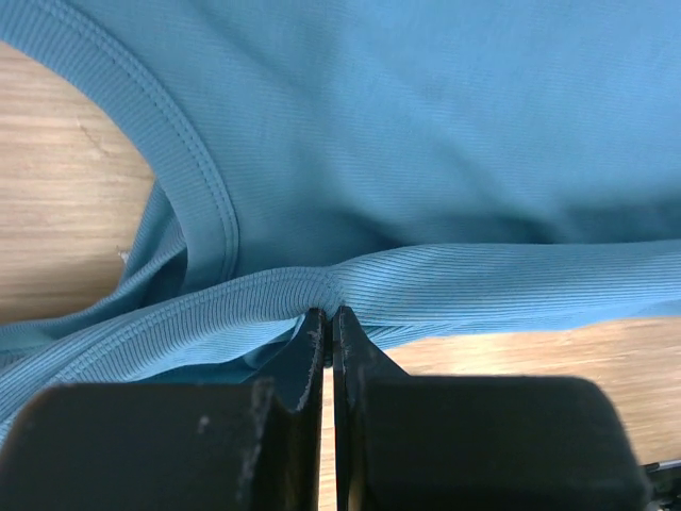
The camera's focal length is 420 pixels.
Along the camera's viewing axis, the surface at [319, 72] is 15.0 cm out.
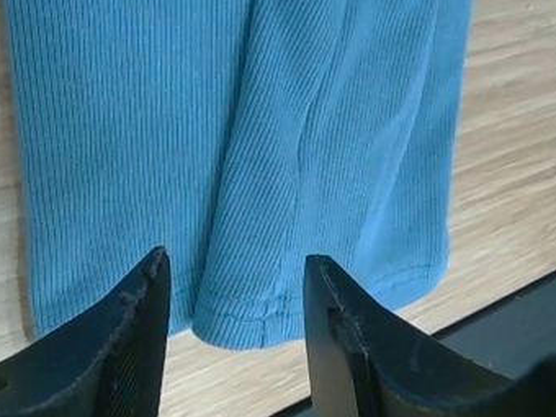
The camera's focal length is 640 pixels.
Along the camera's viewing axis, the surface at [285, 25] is 18.4 cm out.
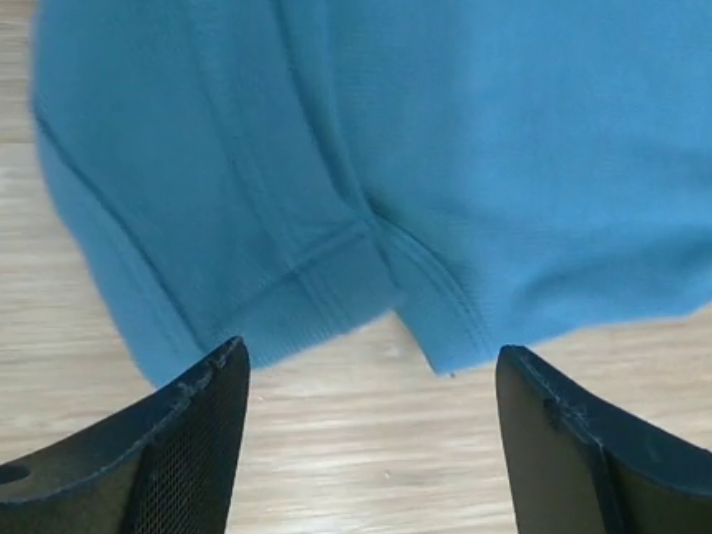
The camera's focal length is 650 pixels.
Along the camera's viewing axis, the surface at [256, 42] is 16.1 cm out.
